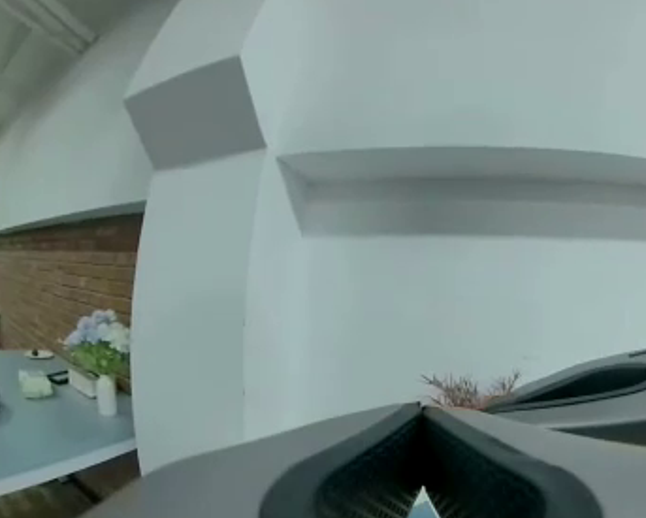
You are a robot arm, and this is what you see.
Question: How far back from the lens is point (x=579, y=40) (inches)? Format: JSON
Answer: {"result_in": 15.6}

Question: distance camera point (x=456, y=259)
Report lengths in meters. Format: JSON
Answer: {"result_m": 0.600}

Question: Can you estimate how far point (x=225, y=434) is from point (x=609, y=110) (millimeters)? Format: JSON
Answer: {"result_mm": 1079}

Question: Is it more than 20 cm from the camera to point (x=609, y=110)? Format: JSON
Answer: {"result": true}

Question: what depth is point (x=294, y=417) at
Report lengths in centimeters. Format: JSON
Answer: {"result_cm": 69.9}

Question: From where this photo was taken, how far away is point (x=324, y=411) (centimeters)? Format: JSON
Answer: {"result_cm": 67.2}

